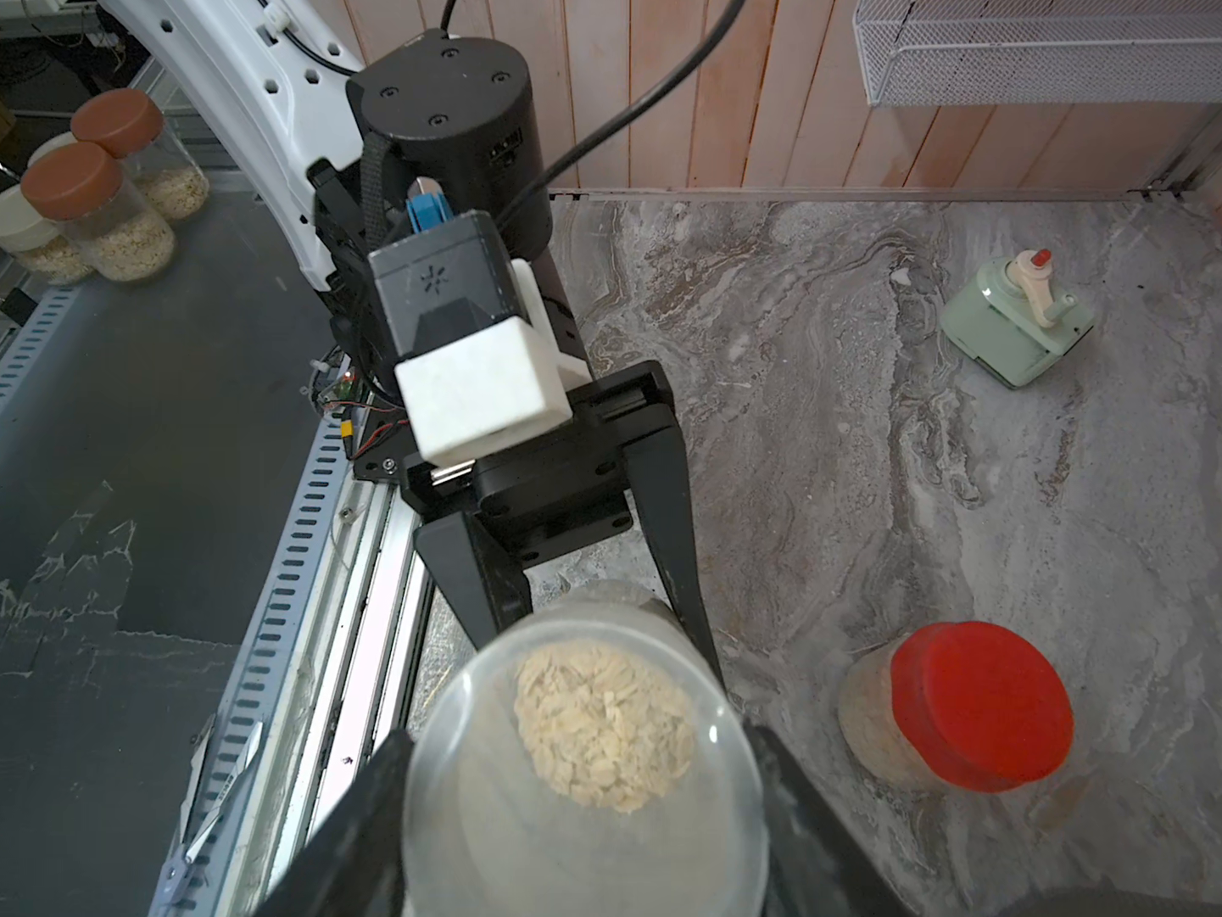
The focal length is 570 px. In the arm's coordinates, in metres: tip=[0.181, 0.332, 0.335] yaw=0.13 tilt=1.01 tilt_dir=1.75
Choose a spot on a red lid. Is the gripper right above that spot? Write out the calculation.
Red lid: pixel (981, 701)
Going straight down, the gripper lands at: (587, 762)
Error right in the picture ≈ 0.170 m
Error up in the picture ≈ 0.036 m
Picture right, in the arm's axes = (cos(yaw), sin(yaw)) = (cos(0.13), sin(0.13)) = (0.992, 0.130)
Picture up, in the arm's axes = (-sin(yaw), cos(yaw)) = (-0.130, 0.992)
Move = error right × picture right + error up × picture up = 0.170 × (0.992, 0.130) + 0.036 × (-0.130, 0.992) = (0.164, 0.058) m
Target = tip + move = (0.181, 0.332) + (0.164, 0.058) = (0.345, 0.390) m
Length of the move = √(0.164² + 0.058²) = 0.174 m
Lined up (within 0.02 m)? 0.174 ≥ 0.02, so no
